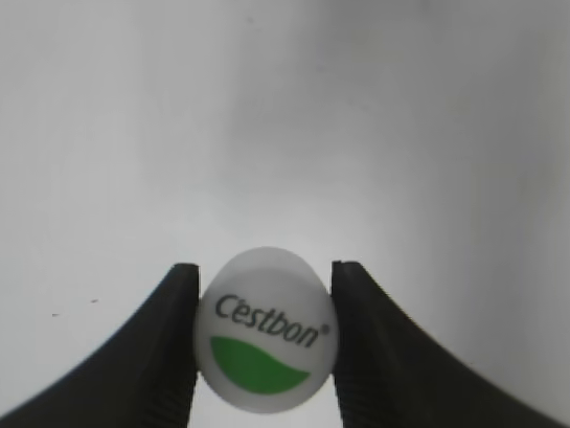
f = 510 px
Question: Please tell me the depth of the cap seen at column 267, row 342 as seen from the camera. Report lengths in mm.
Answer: 107

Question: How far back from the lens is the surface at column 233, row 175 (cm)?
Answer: 19

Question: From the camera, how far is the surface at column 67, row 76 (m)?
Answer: 0.19

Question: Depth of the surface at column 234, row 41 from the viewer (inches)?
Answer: 7

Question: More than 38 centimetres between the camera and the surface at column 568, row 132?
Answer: No.

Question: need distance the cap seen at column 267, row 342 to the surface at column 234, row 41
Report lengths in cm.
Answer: 11

